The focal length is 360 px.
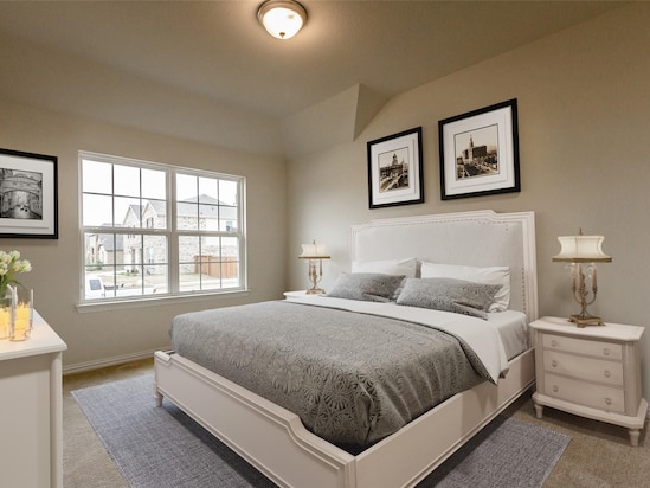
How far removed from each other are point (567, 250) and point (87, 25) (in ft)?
12.2

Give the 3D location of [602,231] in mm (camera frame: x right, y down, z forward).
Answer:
(1982, -89, 2675)

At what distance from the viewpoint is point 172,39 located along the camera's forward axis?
111 inches

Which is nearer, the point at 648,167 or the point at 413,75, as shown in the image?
the point at 648,167

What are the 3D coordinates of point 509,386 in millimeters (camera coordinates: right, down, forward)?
(1211, 937, 2434)

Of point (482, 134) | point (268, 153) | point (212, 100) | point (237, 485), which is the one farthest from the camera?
point (268, 153)

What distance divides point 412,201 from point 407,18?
1.65 meters

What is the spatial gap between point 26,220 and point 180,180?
5.14 ft

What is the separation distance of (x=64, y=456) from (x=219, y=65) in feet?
10.1

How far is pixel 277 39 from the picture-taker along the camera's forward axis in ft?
9.59

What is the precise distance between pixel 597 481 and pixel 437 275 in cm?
166

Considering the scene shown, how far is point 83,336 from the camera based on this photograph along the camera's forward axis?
347 centimetres

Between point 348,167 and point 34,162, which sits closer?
point 34,162

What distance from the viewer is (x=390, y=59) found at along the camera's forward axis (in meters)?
3.23

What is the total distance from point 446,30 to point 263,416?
296 centimetres

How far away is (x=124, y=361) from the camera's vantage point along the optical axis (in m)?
3.70

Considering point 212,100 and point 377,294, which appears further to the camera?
point 212,100

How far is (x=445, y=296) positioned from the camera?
2685 mm

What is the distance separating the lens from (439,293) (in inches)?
108

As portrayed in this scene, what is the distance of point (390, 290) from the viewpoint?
125 inches

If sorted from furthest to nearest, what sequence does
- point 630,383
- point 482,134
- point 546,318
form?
point 482,134 → point 546,318 → point 630,383

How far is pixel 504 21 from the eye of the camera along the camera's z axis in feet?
9.00

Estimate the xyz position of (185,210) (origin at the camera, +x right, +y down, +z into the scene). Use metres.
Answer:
(-1.68, -0.40, 4.32)
